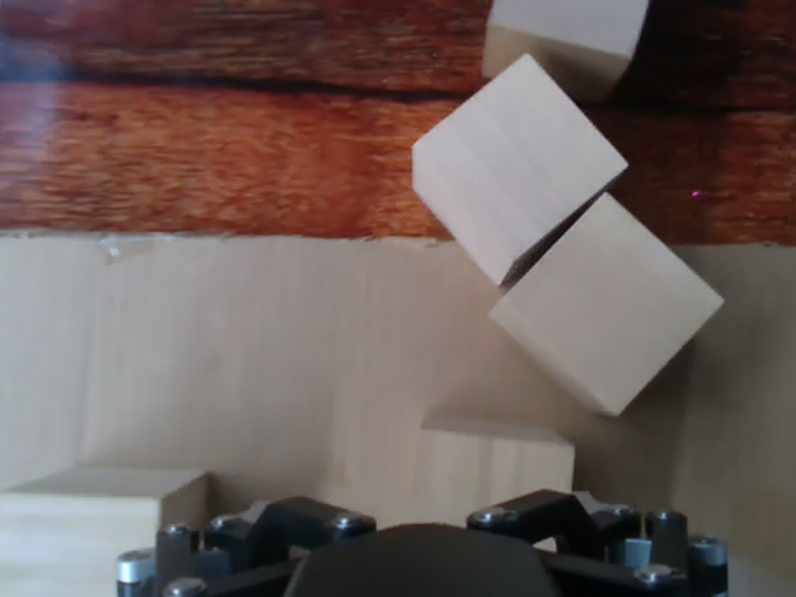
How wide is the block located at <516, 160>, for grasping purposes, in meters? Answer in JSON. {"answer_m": 0.076}
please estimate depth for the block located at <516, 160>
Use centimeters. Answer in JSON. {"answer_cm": 29.0}
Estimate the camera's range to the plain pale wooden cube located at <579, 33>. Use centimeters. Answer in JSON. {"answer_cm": 29.4}
